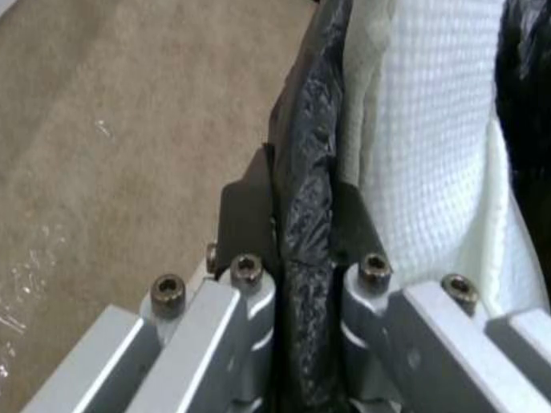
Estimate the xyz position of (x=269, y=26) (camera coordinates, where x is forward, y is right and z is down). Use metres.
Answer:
(1.057, -0.019, -0.373)

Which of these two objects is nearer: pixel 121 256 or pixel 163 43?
pixel 121 256

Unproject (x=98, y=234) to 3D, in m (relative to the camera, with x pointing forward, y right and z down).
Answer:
(0.526, -0.245, 0.029)

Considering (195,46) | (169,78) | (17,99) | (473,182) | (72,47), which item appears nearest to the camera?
(473,182)

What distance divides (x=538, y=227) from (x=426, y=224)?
0.11 metres

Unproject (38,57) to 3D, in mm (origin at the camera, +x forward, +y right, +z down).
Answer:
(626, -403, -190)

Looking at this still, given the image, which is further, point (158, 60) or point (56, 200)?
point (158, 60)

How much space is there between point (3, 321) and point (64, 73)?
34.7cm

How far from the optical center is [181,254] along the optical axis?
0.58 m

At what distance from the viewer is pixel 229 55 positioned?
0.90 meters

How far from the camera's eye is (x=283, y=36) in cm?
106.7

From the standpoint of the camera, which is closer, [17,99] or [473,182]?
[473,182]

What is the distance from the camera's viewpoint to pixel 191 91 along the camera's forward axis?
76.8 centimetres

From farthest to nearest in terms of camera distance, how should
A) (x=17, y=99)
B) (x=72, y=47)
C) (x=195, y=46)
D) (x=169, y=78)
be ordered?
(x=195, y=46), (x=169, y=78), (x=72, y=47), (x=17, y=99)

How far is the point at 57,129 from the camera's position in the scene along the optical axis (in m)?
0.57

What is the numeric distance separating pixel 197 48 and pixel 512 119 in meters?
0.76

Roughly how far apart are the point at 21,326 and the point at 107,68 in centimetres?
39.2

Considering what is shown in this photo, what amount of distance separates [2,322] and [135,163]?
0.26 meters

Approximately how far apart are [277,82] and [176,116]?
0.31 metres

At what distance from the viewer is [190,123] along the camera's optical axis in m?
0.72

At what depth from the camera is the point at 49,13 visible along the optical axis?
27.09 inches

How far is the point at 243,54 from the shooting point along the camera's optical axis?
3.037ft

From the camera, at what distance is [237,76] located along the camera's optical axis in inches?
34.20
